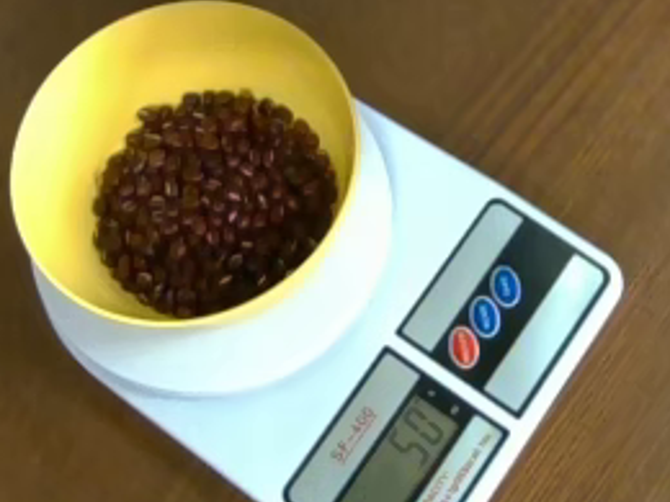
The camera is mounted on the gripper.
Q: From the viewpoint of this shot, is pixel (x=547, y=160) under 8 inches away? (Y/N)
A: N
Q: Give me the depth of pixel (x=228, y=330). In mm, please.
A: 304 millimetres
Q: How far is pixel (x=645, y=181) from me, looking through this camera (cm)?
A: 34.6 centimetres
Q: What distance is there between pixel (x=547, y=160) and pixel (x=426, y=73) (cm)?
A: 6.8 centimetres
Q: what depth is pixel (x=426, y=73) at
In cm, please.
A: 37.8 centimetres
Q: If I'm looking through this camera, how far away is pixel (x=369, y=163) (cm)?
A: 32.7 centimetres
